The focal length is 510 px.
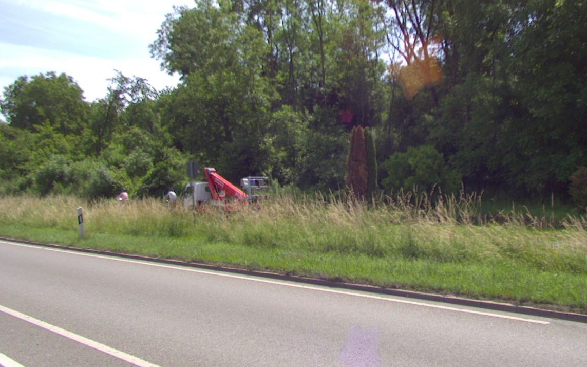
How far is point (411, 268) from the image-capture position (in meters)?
8.30

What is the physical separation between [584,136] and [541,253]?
22.2m

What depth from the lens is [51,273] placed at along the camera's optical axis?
10.6 meters

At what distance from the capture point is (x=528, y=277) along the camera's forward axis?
7.20m

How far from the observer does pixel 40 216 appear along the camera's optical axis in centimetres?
2264

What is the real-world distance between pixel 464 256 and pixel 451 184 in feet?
53.5

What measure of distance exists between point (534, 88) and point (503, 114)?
2.16m

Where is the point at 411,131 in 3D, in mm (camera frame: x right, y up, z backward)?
(9772, 4146, -41738)

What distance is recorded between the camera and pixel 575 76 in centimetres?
2569

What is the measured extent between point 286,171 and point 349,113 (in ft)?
54.7

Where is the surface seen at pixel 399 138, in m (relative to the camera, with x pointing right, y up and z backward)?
(9.09, 3.74, -43.30)

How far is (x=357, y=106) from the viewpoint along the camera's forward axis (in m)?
51.5

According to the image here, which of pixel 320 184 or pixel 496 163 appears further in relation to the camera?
pixel 320 184

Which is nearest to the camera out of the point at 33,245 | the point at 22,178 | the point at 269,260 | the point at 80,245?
the point at 269,260

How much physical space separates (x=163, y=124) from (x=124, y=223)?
46231 millimetres

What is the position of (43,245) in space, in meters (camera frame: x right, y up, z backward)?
(-7.74, -1.88, -16.49)

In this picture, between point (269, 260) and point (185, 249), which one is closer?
point (269, 260)

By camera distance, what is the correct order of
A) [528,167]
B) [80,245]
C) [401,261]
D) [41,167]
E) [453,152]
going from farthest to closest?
[41,167], [453,152], [528,167], [80,245], [401,261]

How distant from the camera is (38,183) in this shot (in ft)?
157

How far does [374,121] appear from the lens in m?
53.0

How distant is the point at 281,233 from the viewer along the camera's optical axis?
12.1 metres

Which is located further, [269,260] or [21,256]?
[21,256]

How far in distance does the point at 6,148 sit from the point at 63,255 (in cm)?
5639
